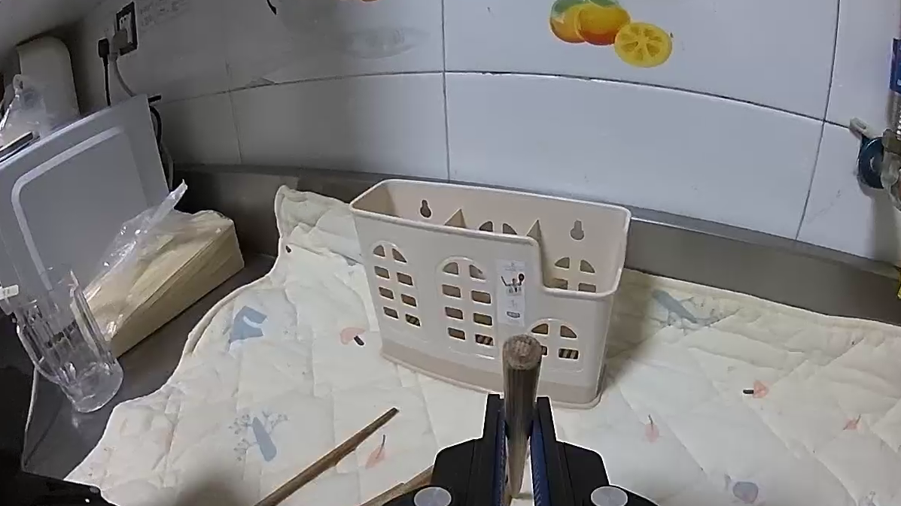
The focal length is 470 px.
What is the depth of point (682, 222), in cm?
37.3
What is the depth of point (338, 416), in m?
0.34
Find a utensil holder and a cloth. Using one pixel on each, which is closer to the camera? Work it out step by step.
Utensil holder: pixel (489, 280), depth ≈ 30.3 cm
Cloth: pixel (738, 385), depth ≈ 35.9 cm
Compare the depths: 30.3 < 35.9
Closer: utensil holder
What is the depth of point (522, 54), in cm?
35.7
